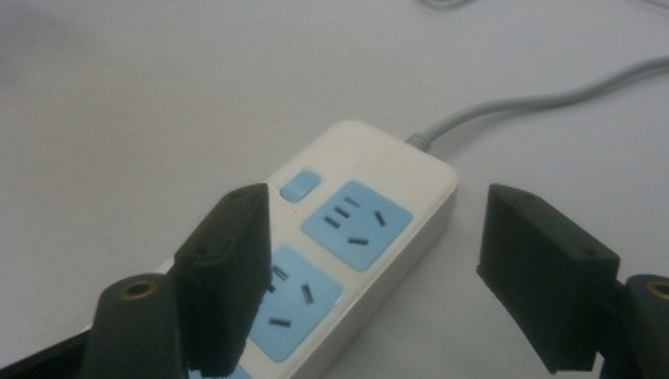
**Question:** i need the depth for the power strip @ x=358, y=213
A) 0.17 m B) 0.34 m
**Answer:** A

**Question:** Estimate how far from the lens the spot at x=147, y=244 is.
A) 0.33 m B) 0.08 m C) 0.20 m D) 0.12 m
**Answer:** C

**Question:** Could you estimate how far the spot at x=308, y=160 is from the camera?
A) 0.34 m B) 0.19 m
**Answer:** B

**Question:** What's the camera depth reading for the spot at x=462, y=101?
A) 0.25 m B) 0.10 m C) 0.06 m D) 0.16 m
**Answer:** A

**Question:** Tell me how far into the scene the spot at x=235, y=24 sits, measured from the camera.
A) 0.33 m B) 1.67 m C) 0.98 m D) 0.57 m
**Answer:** A

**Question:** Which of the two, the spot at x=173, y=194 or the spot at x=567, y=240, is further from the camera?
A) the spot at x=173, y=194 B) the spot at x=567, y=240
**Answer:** A

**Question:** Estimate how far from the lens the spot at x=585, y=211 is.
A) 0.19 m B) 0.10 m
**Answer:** A

